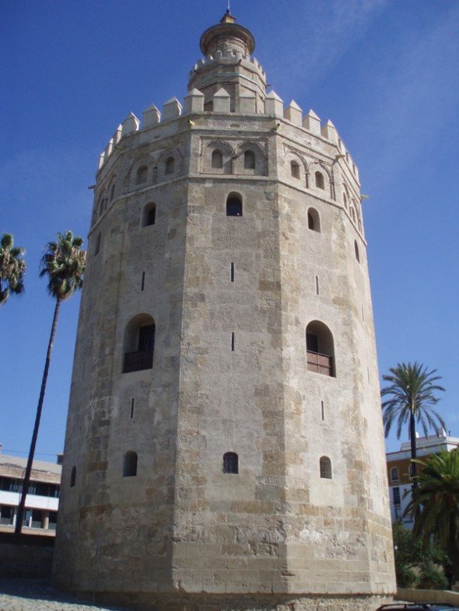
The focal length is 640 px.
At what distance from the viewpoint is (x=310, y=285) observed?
687 inches

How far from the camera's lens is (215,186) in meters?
18.0

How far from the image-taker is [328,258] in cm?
1820

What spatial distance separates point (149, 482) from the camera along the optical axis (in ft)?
49.2

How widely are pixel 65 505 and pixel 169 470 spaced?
3941mm

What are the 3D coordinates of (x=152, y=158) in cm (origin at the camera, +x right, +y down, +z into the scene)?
(-232, -441, 1919)

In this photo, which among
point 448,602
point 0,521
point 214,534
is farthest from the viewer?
point 0,521

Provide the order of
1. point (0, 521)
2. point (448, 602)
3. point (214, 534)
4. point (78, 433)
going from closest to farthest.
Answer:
point (214, 534), point (78, 433), point (448, 602), point (0, 521)

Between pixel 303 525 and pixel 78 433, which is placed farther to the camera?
pixel 78 433

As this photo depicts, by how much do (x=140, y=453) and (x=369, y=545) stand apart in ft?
19.6

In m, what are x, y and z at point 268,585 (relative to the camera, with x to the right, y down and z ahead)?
(0.83, 6.04, 13.81)

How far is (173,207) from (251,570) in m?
9.64

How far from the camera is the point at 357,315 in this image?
18.4 metres

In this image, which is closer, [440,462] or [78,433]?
[78,433]

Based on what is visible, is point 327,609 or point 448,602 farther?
point 448,602

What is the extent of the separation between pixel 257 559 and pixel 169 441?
3.28 meters

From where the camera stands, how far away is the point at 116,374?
55.0 ft

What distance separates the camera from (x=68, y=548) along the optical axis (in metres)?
16.0

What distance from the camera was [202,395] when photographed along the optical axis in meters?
15.5

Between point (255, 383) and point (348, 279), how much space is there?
15.3 ft

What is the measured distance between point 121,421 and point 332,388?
5.46 meters

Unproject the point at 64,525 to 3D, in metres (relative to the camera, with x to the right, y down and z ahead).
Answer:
(-4.30, 5.73, 16.66)

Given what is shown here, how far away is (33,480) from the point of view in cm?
3912
